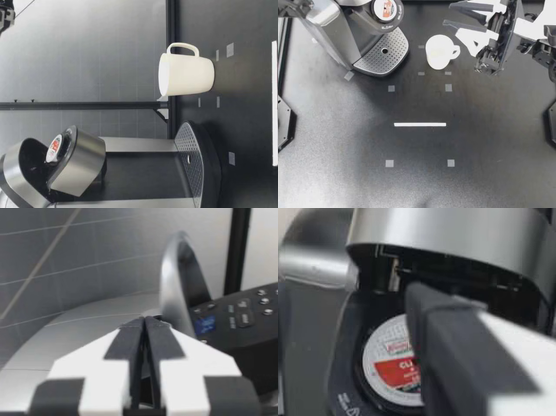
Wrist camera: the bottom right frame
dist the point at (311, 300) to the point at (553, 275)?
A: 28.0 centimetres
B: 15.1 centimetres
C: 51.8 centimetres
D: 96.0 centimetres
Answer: B: 15.1 centimetres
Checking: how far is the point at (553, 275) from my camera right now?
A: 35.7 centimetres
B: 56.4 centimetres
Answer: A: 35.7 centimetres
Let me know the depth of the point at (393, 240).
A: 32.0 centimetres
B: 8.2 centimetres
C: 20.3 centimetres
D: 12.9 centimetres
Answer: A: 32.0 centimetres
